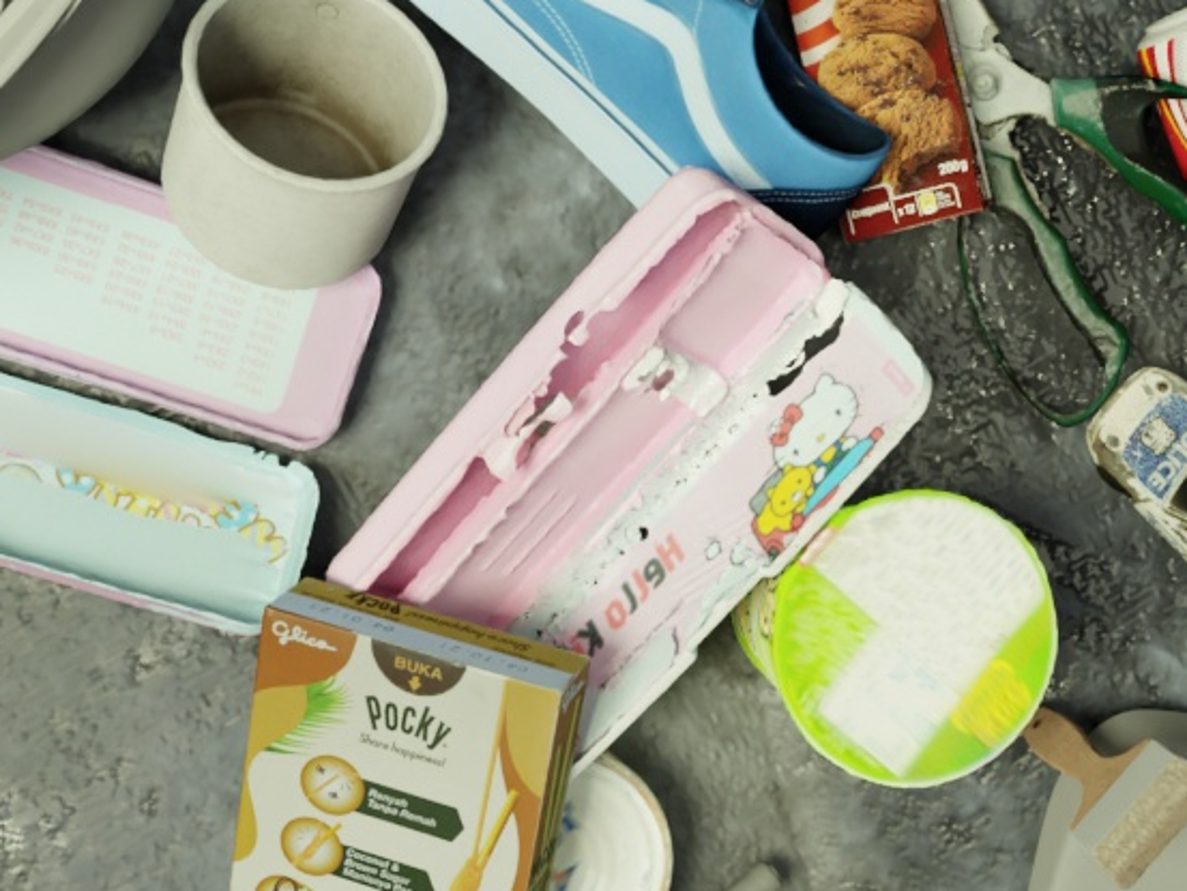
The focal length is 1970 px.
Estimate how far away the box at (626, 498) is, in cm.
64.5
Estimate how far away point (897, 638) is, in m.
0.644
